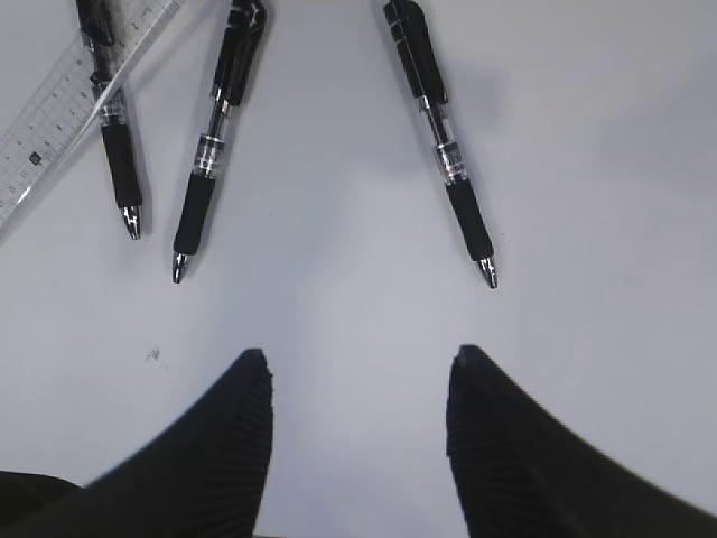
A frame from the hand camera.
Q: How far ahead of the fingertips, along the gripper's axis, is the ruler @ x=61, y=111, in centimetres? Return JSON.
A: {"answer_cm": 16.5}
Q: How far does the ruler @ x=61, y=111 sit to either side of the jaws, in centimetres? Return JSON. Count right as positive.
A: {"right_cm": -13.3}
